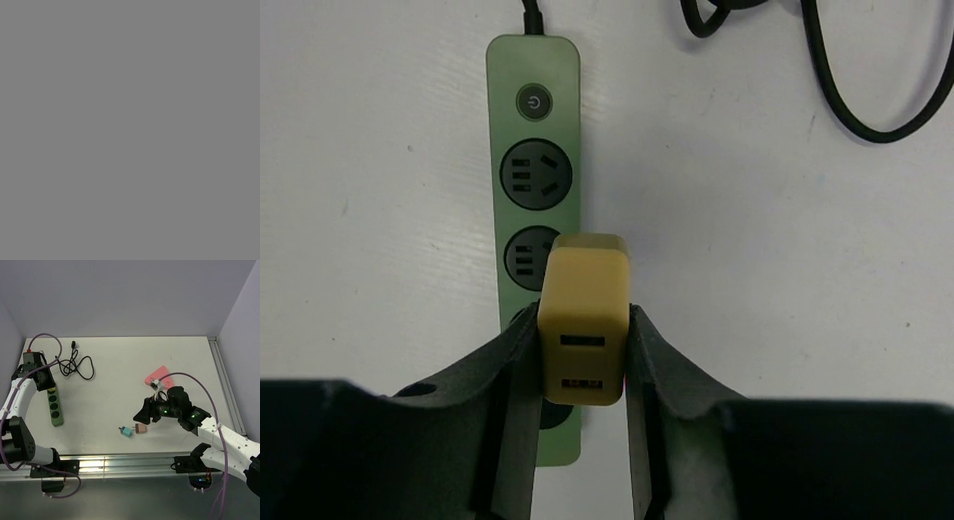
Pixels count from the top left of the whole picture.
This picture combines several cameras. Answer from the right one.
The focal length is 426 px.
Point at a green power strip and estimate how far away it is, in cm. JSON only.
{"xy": [536, 141], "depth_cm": 21.1}
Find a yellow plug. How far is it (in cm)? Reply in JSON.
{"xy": [583, 314], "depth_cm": 12.1}
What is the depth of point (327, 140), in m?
0.230
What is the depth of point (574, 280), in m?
0.131
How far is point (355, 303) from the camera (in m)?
0.256
